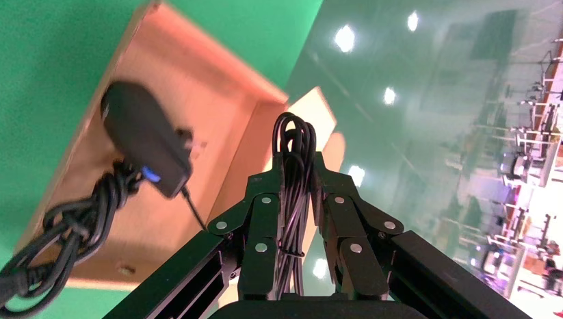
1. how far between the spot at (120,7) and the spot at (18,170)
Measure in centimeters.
16.2 cm
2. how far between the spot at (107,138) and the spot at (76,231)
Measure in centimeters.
8.9 cm
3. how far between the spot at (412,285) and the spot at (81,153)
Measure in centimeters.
27.6 cm
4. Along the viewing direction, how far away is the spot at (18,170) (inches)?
9.3 in
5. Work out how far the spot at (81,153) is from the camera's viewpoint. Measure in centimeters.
25.8 cm
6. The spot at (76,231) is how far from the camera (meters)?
0.220 m
